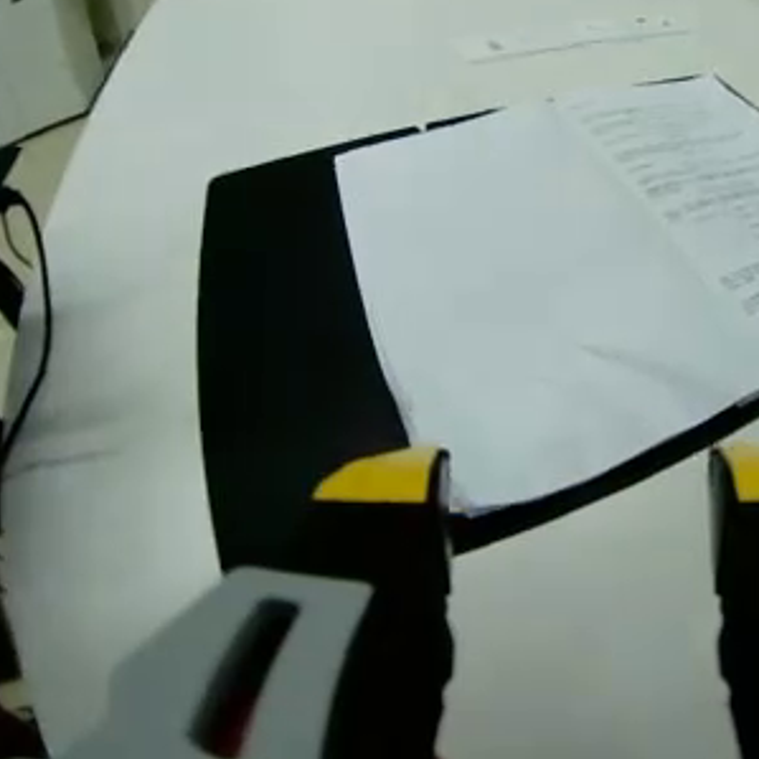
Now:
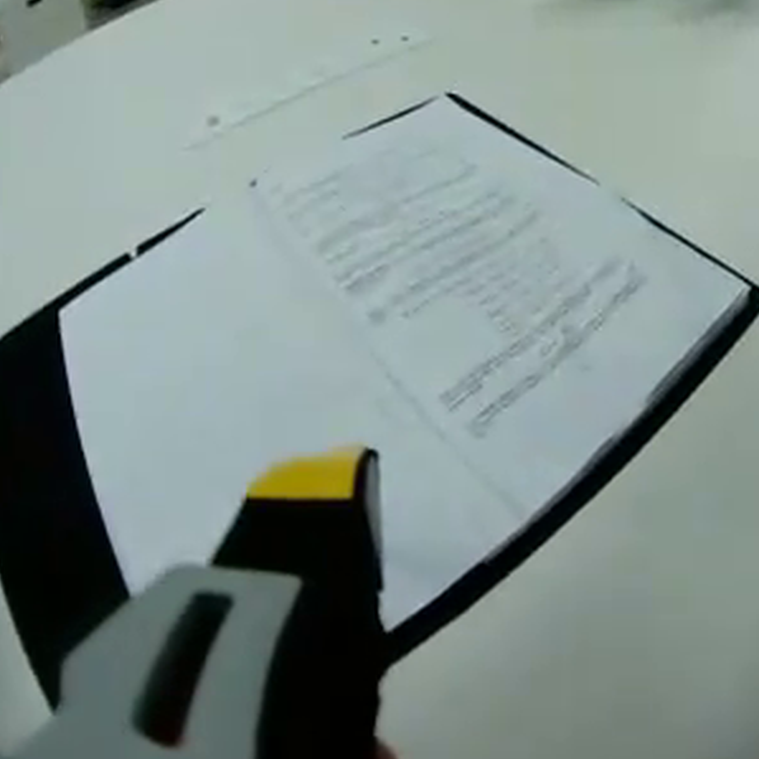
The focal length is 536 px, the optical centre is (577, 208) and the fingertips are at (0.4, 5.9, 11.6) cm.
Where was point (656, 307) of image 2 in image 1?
out of view
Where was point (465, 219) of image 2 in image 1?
[737, 167]
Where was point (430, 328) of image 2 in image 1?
[713, 233]
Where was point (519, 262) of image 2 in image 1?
out of view
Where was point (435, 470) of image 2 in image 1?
[714, 328]
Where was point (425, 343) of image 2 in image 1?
[709, 242]
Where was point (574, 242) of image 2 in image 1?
out of view
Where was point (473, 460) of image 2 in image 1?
[742, 327]
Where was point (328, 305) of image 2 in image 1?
[627, 202]
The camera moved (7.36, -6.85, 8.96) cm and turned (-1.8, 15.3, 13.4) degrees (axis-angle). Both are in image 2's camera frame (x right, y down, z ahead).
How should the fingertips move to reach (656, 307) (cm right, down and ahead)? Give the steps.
Match in image 1: out of view, so can't triangulate
Depth by eye ~ 29.3 cm
Right of the camera = (x - centre x) * depth / focal length = (656 - 577) * 29.3 / 536 = 4.3 cm
Down from the camera = (y - centre y) * depth / focal length = (307 - 208) * 29.3 / 536 = 5.4 cm
From the fingertips = (right, down, depth) - fingertips = (4.3, 5.4, 29.3) - (0.4, 5.9, 11.6) = (3.9, -0.5, 17.7) cm
Is that point where the fingertips would close? no
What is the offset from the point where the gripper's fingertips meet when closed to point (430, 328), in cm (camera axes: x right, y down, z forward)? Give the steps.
Match in image 1: (713, 233)
Lens distortion: too large to triangulate
Depth by eye ~ 27.0 cm
Right of the camera ~ -7.7 cm
Down from the camera ~ 6.3 cm
From the fingertips = (right, down, depth) - fingertips = (-7.7, 6.3, 27.0) - (0.4, 5.9, 11.6) = (-8.1, 0.4, 15.4) cm
Is that point where the fingertips would close? no
